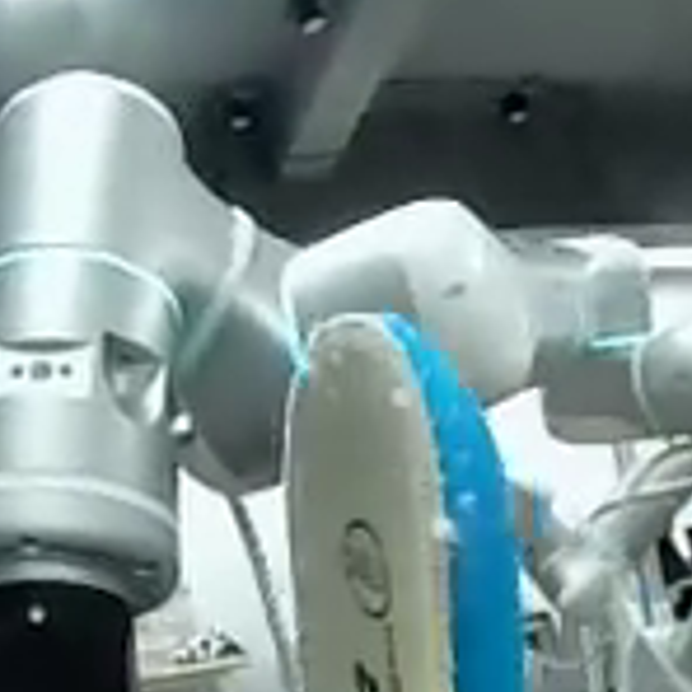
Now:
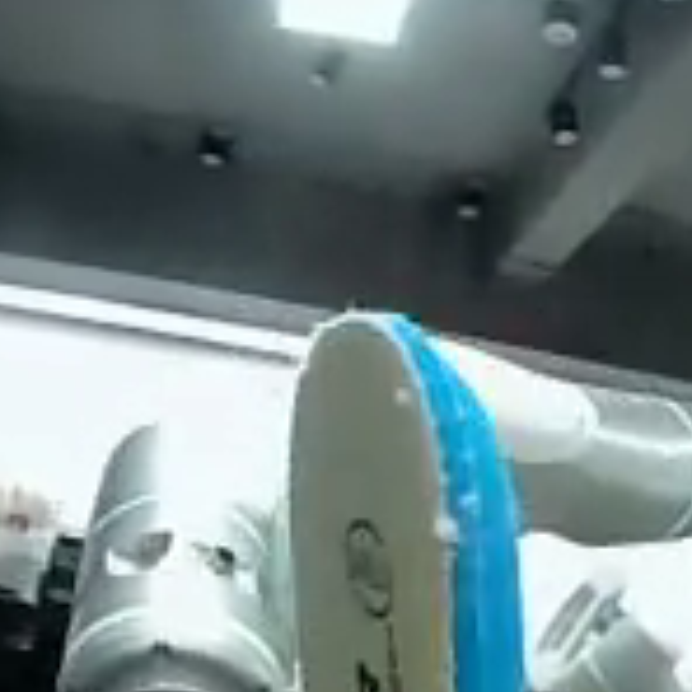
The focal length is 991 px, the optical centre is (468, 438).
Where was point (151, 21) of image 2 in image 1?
out of view
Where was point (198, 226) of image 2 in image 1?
out of view
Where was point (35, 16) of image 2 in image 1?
out of view
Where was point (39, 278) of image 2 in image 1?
out of view
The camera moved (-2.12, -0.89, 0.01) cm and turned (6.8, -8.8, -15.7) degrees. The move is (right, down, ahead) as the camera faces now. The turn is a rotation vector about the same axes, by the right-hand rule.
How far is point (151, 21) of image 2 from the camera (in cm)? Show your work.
Same point in image 1: out of view, so can't triangulate
Estimated depth ≈ 353.0 cm
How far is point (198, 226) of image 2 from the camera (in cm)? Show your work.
Same point in image 1: out of view, so can't triangulate
Estimated depth ≈ 449.4 cm
